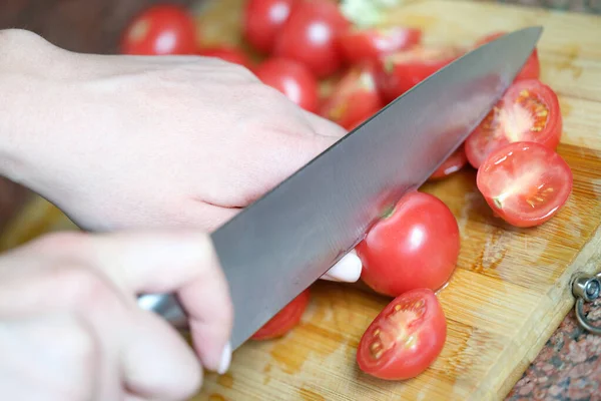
check: width of the chef's knife < 70 millimetres? Yes.
For the tomato at x=411, y=247, is its width over 20 millimetres? Yes.
What is the real-world size of the halved tomato at x=518, y=120 at its longest? I need it in millimeters. 52
